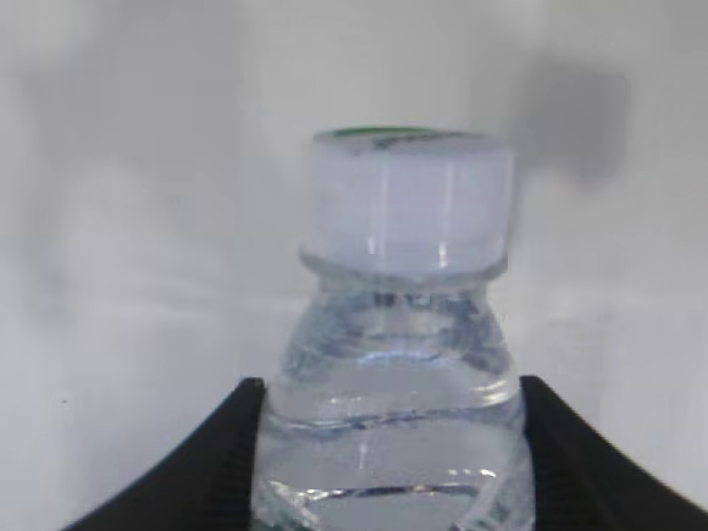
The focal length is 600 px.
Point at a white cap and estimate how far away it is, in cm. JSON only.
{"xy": [408, 200], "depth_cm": 14.1}
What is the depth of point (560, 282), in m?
0.169
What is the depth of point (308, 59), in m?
0.151
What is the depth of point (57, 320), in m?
0.175
